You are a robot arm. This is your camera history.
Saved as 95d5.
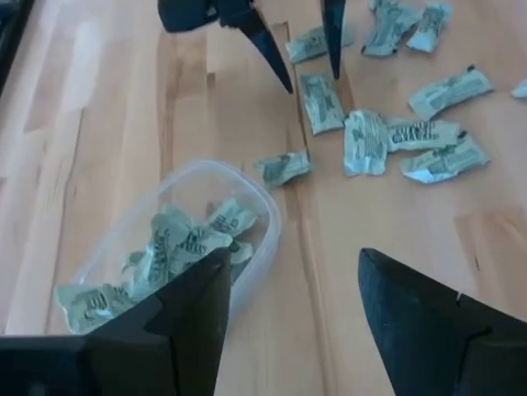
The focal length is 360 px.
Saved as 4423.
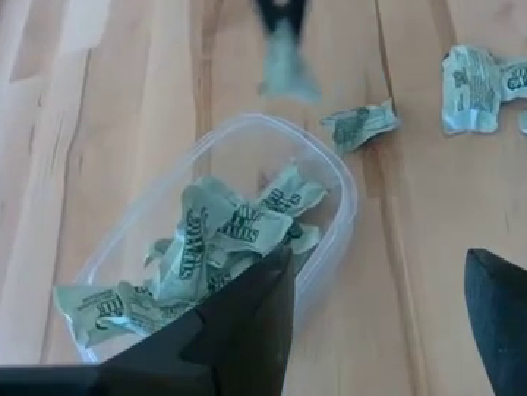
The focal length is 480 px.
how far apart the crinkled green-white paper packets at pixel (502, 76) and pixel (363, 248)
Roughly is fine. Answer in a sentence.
They're about 122 millimeters apart.
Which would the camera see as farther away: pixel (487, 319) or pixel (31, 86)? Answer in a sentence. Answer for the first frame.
Pixel (31, 86) is the farther one.
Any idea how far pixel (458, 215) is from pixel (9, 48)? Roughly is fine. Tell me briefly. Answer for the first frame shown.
approx 546 millimeters
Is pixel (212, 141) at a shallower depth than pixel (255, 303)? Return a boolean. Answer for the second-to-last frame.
false
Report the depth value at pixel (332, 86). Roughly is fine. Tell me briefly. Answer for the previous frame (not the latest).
Roughly 307 millimeters.
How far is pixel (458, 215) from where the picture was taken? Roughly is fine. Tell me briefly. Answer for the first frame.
233 millimeters, roughly.
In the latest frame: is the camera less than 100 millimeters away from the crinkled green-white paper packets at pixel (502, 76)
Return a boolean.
false
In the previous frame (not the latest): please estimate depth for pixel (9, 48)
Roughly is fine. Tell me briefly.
455 millimeters.
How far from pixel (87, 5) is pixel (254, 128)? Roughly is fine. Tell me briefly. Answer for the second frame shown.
Somewhere around 218 millimeters.
